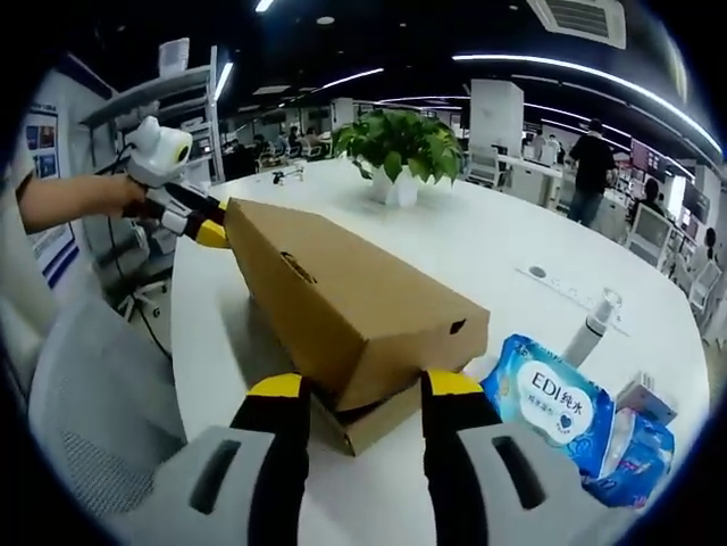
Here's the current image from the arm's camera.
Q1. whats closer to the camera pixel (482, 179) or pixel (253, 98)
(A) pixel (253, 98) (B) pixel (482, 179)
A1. B

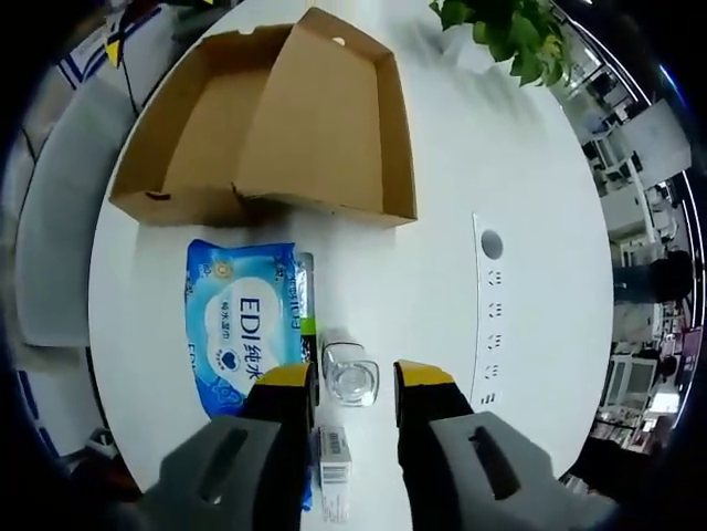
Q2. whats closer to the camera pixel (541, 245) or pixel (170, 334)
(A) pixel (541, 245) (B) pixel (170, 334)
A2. B

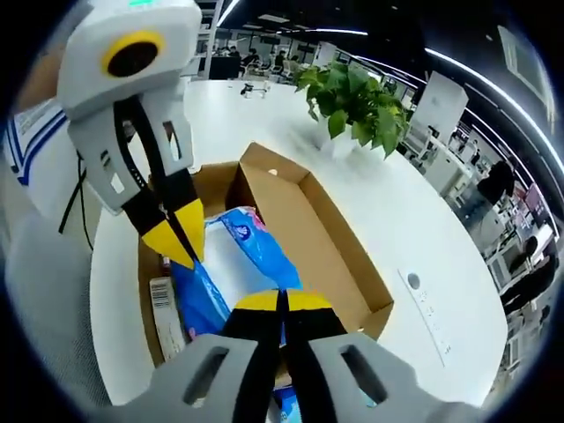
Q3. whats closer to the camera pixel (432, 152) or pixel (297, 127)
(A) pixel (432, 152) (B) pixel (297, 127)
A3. B

